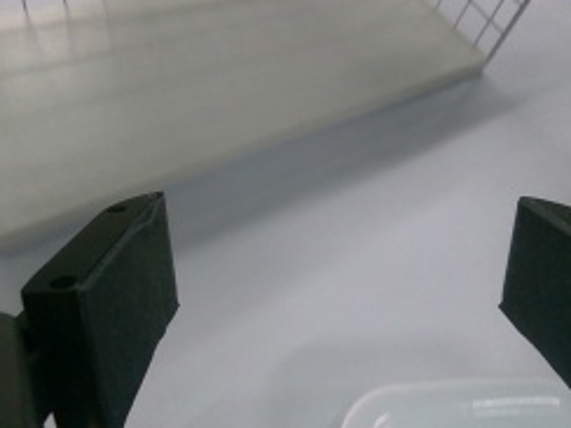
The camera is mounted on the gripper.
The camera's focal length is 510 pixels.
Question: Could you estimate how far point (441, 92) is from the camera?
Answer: 41.4 centimeters, roughly.

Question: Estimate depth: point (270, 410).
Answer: About 23.5 centimeters.

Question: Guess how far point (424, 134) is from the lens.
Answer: It's roughly 38.0 centimeters from the lens.

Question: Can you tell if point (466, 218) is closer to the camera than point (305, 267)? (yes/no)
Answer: No

